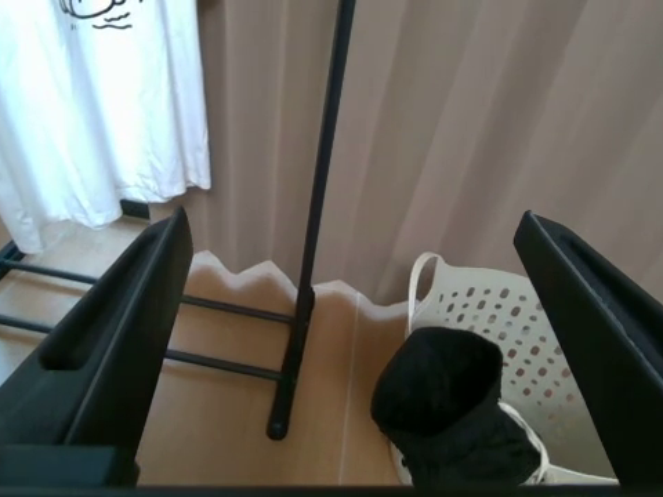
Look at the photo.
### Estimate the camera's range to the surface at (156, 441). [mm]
805

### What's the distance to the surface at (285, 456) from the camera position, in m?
0.822

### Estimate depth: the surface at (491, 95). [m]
0.840

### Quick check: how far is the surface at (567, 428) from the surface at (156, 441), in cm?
76.6

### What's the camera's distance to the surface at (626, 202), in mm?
916

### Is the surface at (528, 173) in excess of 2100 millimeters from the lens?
No

